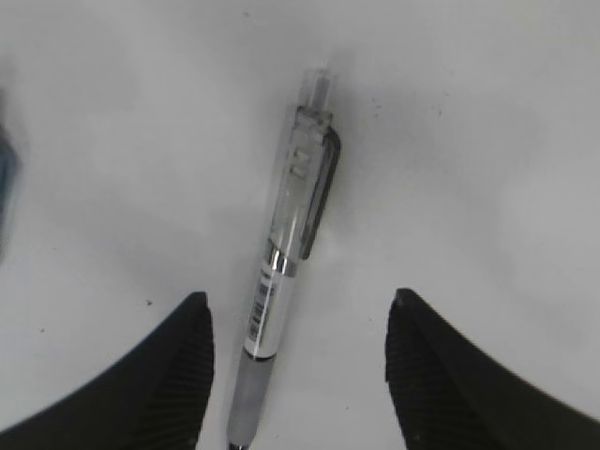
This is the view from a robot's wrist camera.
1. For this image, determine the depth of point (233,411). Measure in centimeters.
16.8 cm
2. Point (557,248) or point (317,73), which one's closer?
point (317,73)
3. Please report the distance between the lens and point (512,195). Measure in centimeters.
15.4 cm
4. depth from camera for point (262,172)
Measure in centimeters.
14.5 cm
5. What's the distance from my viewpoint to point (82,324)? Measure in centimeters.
15.9 cm
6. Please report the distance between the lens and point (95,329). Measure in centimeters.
16.0 cm
